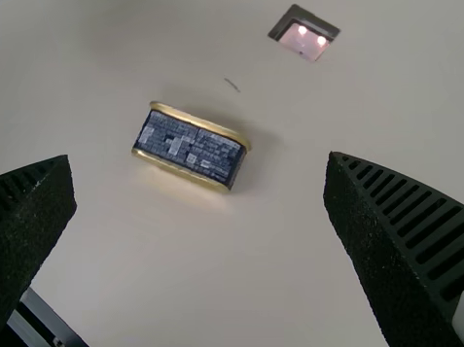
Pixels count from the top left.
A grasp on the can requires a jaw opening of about 0.05 meters.
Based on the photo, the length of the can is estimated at 0.09 meters.
